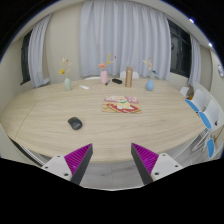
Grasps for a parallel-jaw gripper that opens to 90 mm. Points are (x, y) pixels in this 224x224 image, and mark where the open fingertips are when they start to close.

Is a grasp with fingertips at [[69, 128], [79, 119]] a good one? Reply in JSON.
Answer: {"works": true}

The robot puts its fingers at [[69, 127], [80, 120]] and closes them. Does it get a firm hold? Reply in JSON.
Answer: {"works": true}

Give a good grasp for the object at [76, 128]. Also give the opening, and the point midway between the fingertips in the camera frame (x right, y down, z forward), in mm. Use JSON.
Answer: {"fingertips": [[66, 125], [78, 117]], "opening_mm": 87, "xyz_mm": [-223, 56, 463]}

